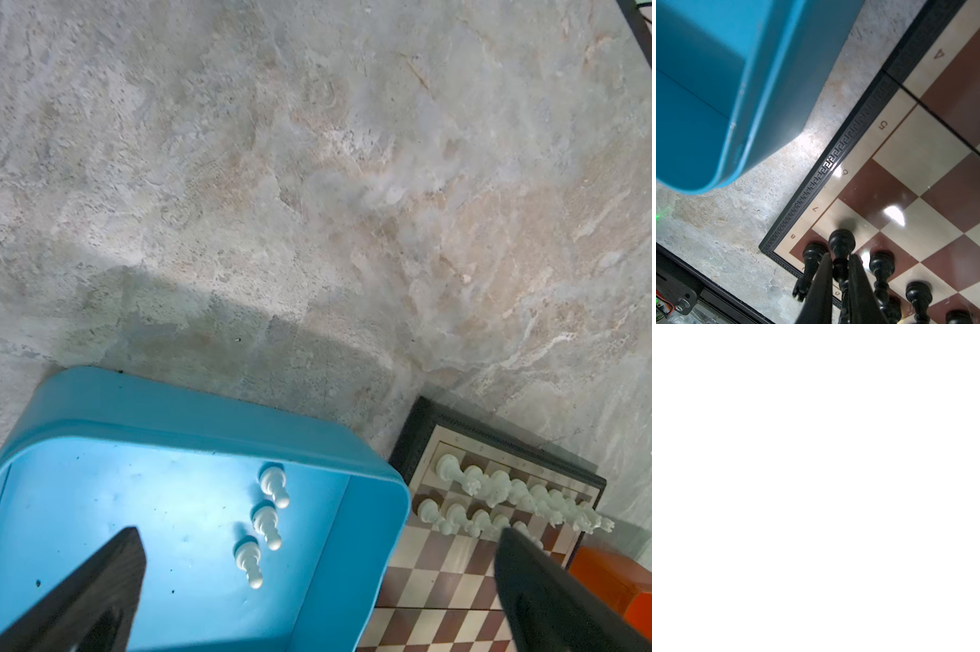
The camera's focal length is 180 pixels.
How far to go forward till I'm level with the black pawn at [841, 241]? 1.5 cm.
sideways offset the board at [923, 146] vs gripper 4.0 cm right.
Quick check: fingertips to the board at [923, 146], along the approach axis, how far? 1.6 cm.
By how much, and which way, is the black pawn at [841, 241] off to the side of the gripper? 0.3 cm right.
